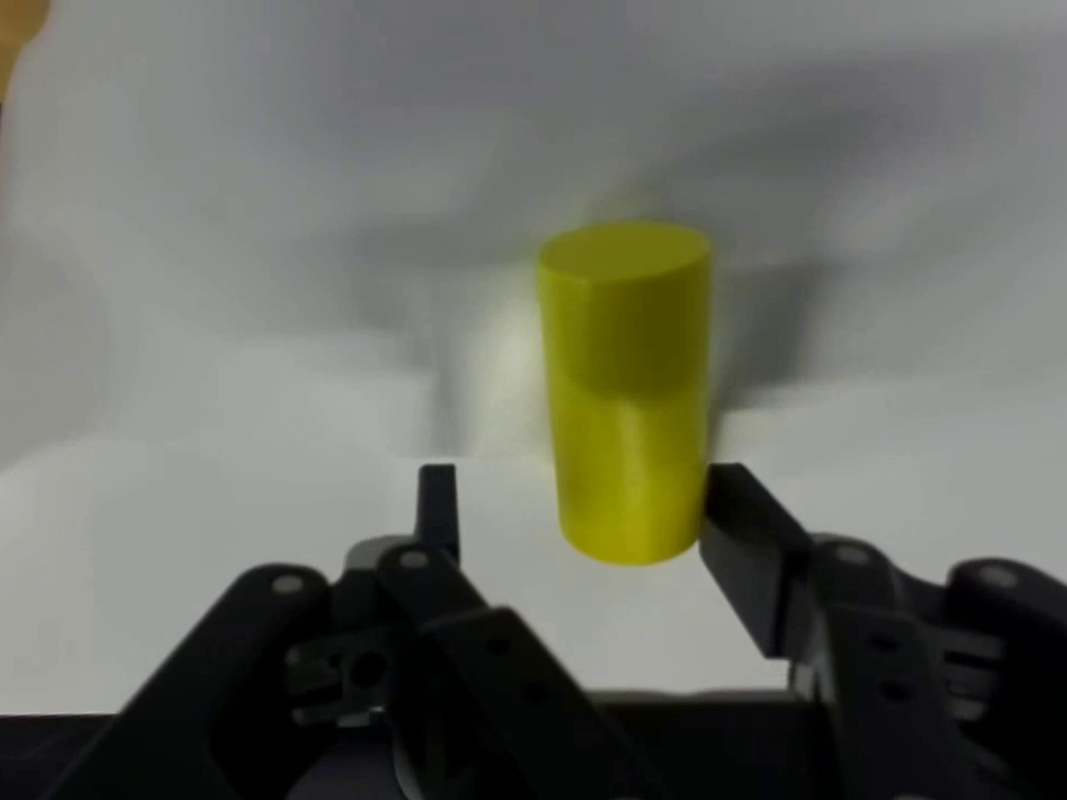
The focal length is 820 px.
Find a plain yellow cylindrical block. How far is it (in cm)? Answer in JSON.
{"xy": [626, 270], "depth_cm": 13.5}
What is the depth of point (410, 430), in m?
0.185
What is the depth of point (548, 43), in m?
0.138
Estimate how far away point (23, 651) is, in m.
0.233
